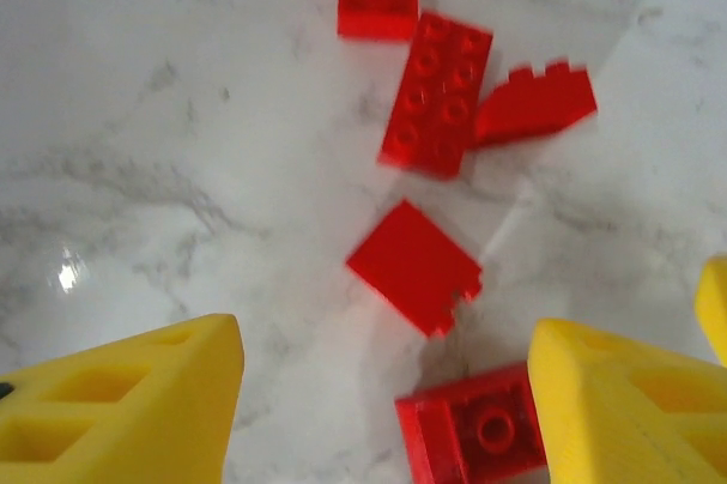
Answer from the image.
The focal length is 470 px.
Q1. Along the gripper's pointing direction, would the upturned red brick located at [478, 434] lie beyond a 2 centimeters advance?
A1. yes

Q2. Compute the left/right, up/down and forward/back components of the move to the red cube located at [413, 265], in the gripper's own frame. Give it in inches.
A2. right by 0.4 inches, then down by 1.1 inches, then forward by 2.4 inches

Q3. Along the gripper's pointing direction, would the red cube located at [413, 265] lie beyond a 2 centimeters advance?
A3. yes

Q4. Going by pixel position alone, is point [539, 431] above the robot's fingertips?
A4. no

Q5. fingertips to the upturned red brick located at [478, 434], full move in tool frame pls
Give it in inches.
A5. right by 1.3 inches, then down by 3.2 inches, then forward by 1.3 inches

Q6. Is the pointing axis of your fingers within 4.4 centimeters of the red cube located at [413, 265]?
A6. yes

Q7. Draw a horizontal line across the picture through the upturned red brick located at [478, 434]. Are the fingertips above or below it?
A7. above

